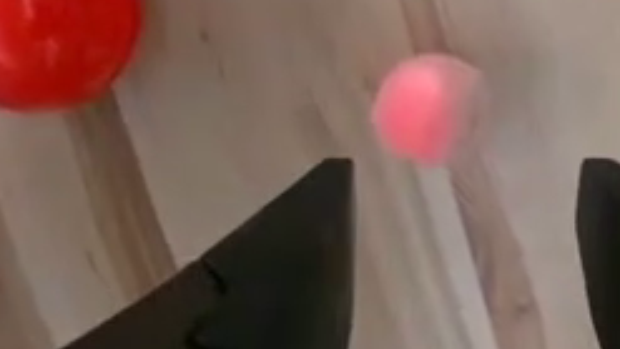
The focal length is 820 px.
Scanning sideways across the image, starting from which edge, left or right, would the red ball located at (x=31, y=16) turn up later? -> Right
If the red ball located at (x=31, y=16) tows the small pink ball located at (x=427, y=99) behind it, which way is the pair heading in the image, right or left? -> Left
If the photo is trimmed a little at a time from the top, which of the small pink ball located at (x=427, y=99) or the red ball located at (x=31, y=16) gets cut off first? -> The red ball
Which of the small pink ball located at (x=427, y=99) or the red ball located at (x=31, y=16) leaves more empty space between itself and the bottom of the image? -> The red ball
